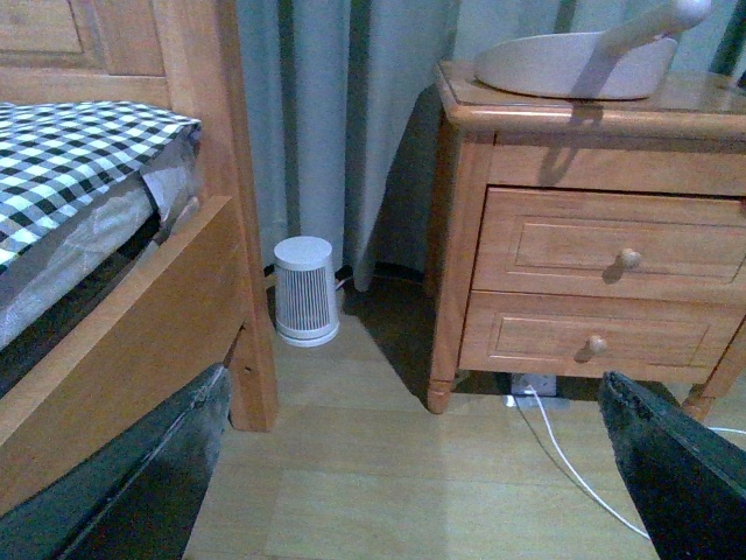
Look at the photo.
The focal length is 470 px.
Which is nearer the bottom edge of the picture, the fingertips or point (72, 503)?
point (72, 503)

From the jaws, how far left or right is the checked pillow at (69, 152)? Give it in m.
left by 0.225 m

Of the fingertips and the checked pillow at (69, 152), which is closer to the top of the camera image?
the checked pillow at (69, 152)

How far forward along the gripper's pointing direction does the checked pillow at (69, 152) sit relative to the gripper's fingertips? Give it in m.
0.256 m

